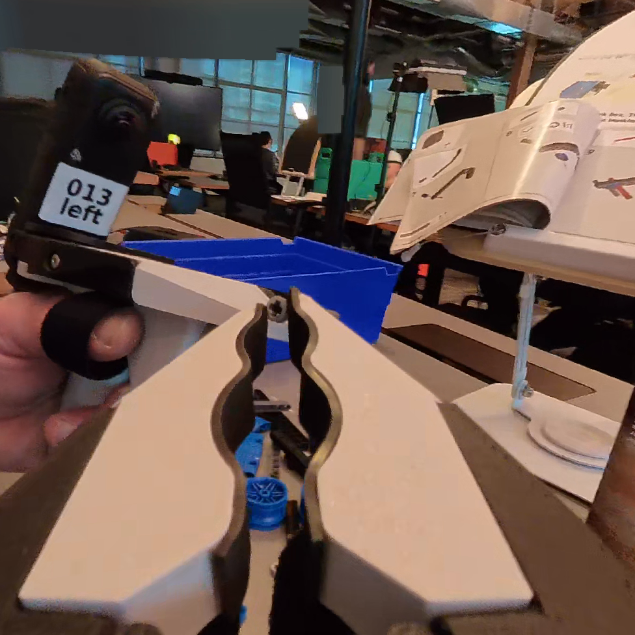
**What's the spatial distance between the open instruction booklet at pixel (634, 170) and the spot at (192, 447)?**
About 461 mm, straight-line.

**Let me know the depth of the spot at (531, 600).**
That's 64 mm.

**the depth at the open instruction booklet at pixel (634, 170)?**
Its depth is about 437 mm.

